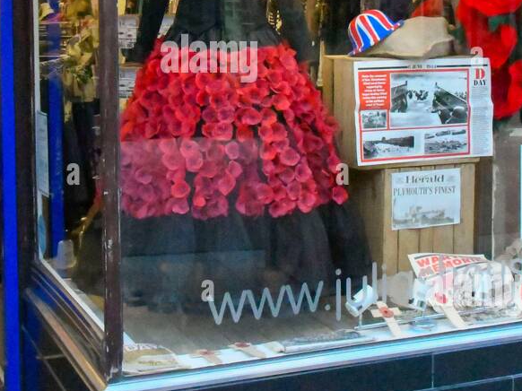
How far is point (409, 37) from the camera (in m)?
3.494
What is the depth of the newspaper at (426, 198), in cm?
334.2
